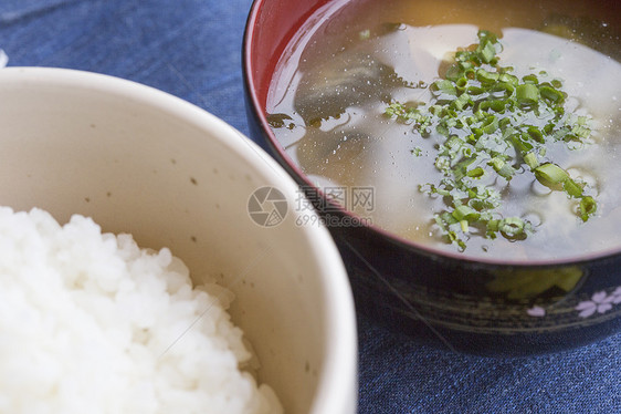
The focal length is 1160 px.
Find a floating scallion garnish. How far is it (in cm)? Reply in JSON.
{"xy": [494, 141], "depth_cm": 25.9}
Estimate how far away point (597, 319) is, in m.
0.231
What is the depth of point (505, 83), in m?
0.270
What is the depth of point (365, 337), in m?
0.267
